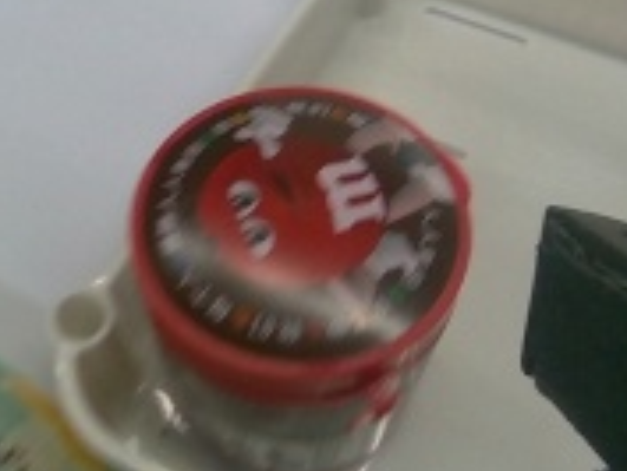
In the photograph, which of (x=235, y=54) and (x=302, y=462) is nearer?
(x=302, y=462)

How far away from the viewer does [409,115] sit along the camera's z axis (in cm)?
25.9

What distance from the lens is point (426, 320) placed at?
136mm

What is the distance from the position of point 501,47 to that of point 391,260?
160 millimetres

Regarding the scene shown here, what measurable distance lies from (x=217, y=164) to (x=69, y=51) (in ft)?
0.498

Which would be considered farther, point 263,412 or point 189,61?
point 189,61

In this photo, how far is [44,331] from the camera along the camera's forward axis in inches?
8.53

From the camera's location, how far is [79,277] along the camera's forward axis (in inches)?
8.89

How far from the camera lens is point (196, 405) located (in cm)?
16.2

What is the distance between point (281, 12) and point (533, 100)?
9.3cm

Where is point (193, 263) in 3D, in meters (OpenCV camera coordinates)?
(-0.022, 0.005, 0.139)

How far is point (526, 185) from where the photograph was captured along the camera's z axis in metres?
0.248

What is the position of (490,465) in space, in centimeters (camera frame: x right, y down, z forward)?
(4.3, 5.7, 20.5)

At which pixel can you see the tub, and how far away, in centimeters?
(295, 239), 14.1 centimeters

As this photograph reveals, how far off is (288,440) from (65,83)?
0.534 ft

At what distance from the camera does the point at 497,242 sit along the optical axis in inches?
9.37

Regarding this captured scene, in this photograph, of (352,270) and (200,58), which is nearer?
(352,270)

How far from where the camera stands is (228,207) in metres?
0.144
